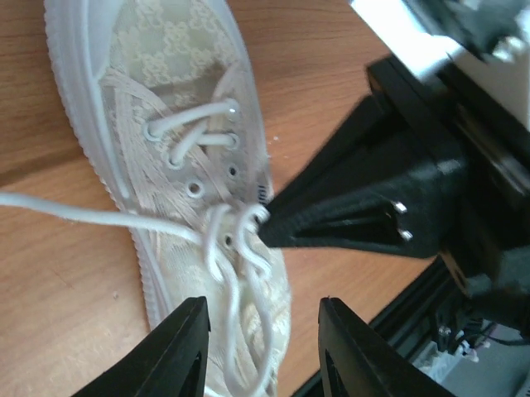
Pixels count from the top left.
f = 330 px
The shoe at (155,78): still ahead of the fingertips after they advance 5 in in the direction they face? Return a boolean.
false
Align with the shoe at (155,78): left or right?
Left, no doubt.
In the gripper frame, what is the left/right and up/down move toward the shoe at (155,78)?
Move 2.1 in to the left and 2.3 in up.
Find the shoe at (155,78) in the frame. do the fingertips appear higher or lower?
The fingertips are lower in the frame.
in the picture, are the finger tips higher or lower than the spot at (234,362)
The finger tips are higher in the picture.
